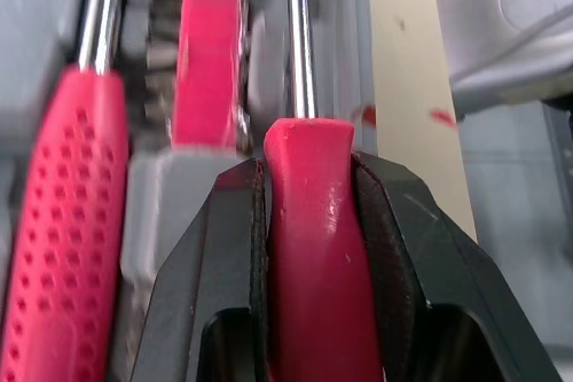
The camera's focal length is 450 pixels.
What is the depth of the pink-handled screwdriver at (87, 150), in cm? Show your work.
Actual size ≈ 2.0 cm
Endpoints: (35, 144), (128, 156)
Apparent size = √((128 − 35)² + (156 − 144)²) = 94 px
Distance from the camera = focal length × actual size / apparent size = 450 × 2.0 / 94 = 9.6 cm
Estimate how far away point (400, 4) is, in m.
0.150
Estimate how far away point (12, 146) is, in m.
0.106
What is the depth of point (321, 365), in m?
0.070
